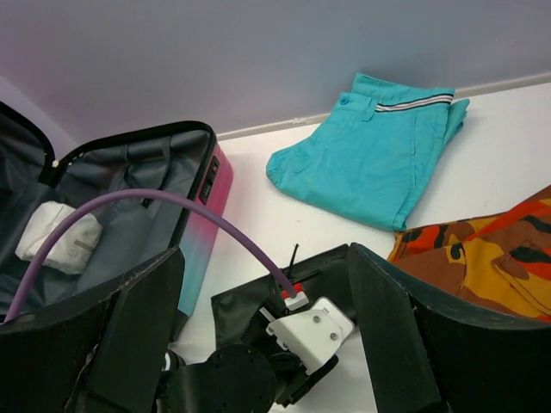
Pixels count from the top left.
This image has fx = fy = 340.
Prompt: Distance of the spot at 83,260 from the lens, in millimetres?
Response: 661 millimetres

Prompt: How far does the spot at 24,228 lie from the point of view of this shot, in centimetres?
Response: 67.6 centimetres

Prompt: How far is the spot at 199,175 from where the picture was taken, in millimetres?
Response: 569 millimetres

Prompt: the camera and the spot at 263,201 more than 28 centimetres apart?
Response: yep

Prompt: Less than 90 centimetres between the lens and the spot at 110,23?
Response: yep

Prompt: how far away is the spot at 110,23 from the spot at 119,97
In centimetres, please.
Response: 18.1 centimetres

